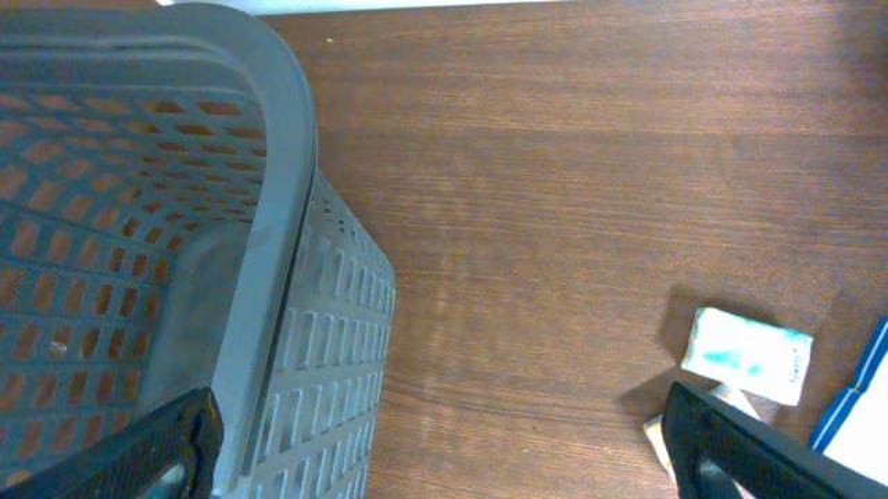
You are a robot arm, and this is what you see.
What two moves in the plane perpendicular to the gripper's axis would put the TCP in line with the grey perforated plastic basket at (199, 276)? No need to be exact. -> The gripper should go 10in left and 6in down.
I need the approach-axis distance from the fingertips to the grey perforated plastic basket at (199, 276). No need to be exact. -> Still 13in.
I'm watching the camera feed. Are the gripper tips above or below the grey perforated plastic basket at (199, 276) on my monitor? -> The gripper tips appear below the grey perforated plastic basket at (199, 276) in the 2D image.
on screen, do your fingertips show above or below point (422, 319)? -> In the image, the fingertips are below point (422, 319).
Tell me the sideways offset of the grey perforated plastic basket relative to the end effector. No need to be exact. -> 10in left, more or less.
